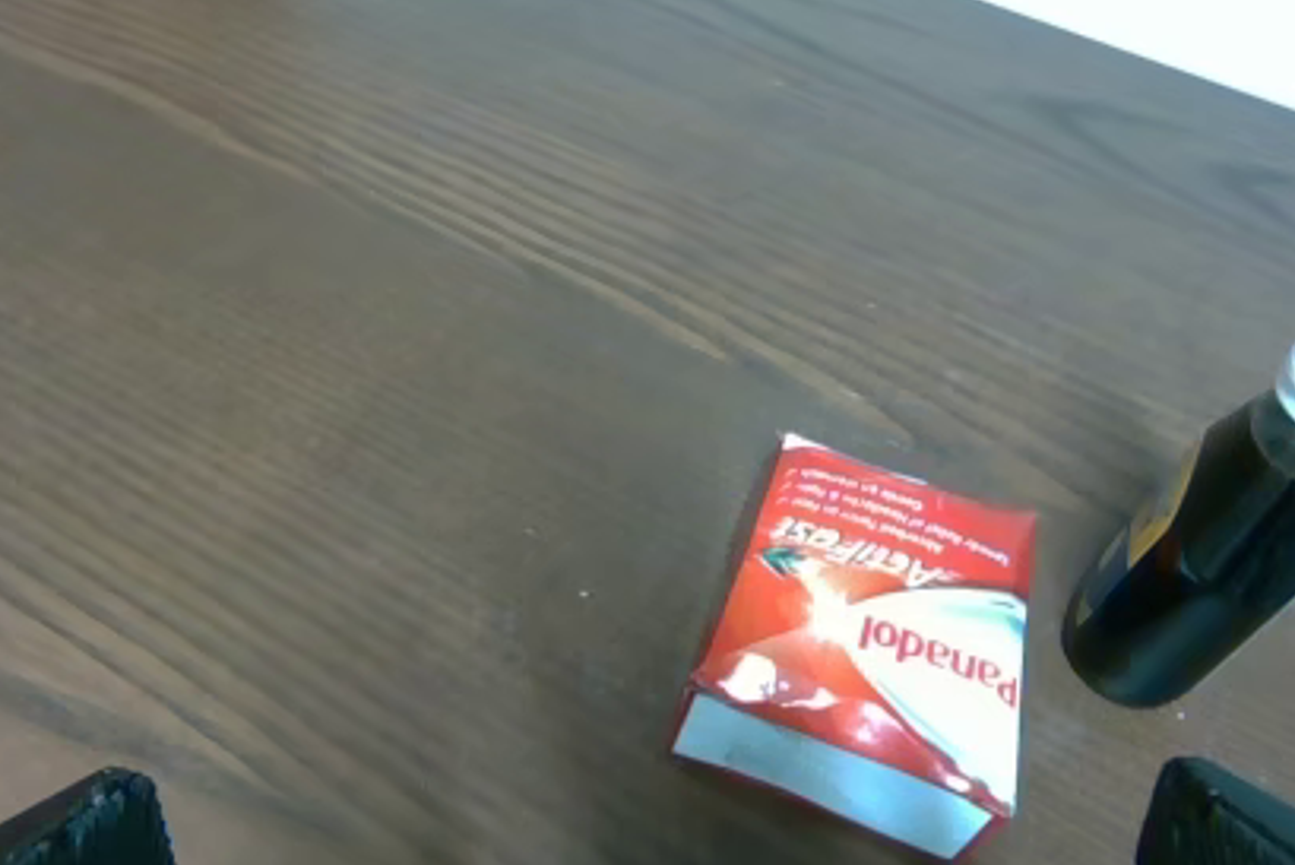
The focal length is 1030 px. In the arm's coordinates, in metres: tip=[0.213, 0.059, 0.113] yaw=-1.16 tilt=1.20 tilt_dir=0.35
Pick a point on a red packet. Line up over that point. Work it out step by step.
Red packet: pixel (859, 676)
Going straight down, the gripper lands: below the picture
Gap right in the picture ≈ 0.067 m
Gap up in the picture ≈ 0.076 m
Picture right, in the arm's axes = (cos(yaw), sin(yaw)) = (cos(-1.16), sin(-1.16)) = (0.399, -0.917)
Picture up, in the arm's axes = (-sin(yaw), cos(yaw)) = (0.917, 0.399)
Move = gap right × picture right + gap up × picture up = 0.067 × (0.399, -0.917) + 0.076 × (0.917, 0.399) = (0.096, -0.031) m
New position = tip + move = (0.213, 0.059) + (0.096, -0.031) = (0.309, 0.028) m
Length of the move = √(0.096² + (-0.031)²) = 0.101 m
Lined up already (within 0.02 m)? 0.101 ≥ 0.02, so no
